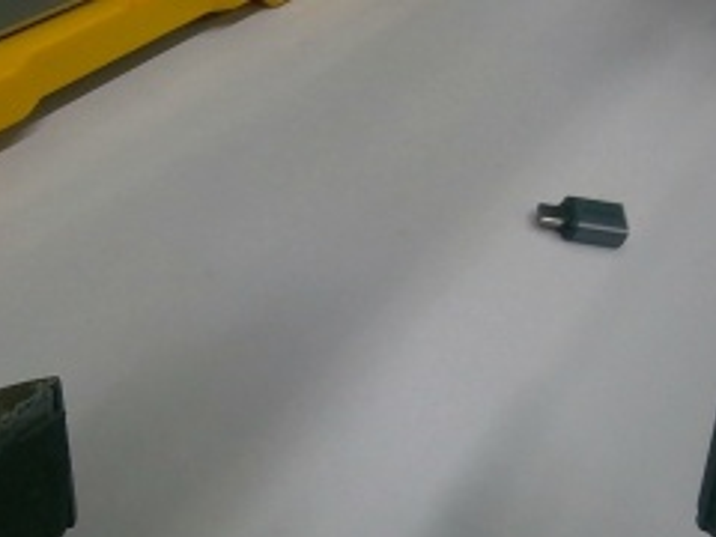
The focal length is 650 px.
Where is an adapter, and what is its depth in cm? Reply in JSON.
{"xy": [586, 219], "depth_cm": 19.9}
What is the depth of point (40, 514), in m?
0.080
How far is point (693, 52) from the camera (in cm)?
28.1
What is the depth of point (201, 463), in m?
0.150
